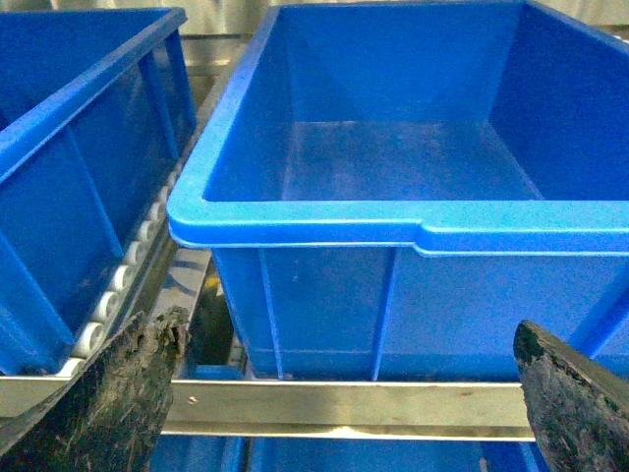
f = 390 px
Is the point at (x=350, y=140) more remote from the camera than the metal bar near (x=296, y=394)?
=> Yes
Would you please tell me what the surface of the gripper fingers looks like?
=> The gripper fingers have a rough, mottled dark surface.
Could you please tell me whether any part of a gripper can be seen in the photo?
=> Yes, parts of a gripper can be seen at the bottom corners.
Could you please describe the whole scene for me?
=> Blue open-topped bins sit side by side on a metal rack, with a row of small pale rollers running between two of them. The bin in the middle has nothing visible inside it. Two dark gripper fingers reach in from the bottom corners of the photo.
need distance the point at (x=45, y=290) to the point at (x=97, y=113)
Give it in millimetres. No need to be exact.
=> 161
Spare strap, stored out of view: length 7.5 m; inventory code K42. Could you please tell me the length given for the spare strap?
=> 7.5 m
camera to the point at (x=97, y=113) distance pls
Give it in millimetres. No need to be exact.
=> 348
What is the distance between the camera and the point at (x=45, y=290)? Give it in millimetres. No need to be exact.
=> 292
